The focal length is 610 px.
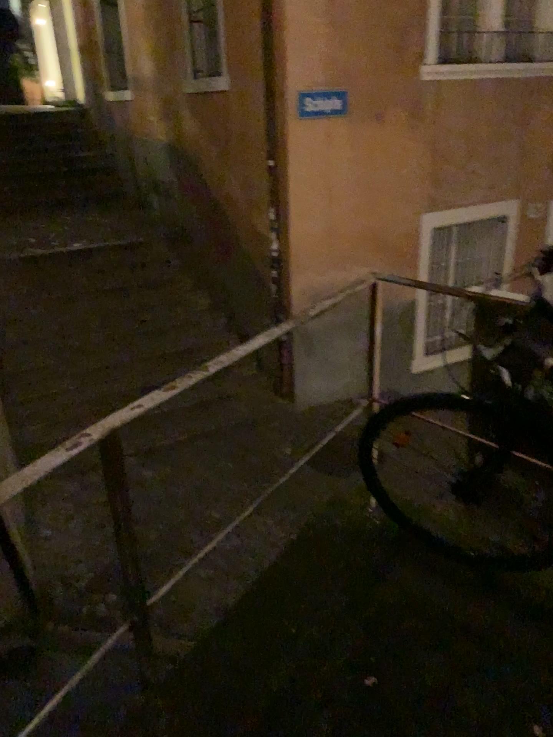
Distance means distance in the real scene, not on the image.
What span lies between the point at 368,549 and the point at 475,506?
15.5 inches

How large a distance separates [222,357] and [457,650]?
1.07m

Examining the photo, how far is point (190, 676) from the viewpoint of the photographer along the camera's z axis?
1.66 metres

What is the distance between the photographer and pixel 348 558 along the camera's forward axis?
2053 millimetres

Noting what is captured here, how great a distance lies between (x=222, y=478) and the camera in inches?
196

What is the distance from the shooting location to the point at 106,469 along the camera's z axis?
114cm

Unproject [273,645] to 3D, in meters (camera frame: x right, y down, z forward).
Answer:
(0.00, 0.81, 1.73)

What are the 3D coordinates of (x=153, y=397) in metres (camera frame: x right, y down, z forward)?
(-0.24, 0.07, 1.17)

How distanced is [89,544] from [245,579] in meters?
1.26

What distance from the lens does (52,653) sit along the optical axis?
3.12 meters

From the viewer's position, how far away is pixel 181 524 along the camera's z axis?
4492 millimetres

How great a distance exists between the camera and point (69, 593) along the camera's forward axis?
384cm

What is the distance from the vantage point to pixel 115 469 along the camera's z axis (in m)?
1.14

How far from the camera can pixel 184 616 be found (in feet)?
11.6

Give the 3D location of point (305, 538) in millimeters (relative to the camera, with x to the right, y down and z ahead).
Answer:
(105, 621, 2119)
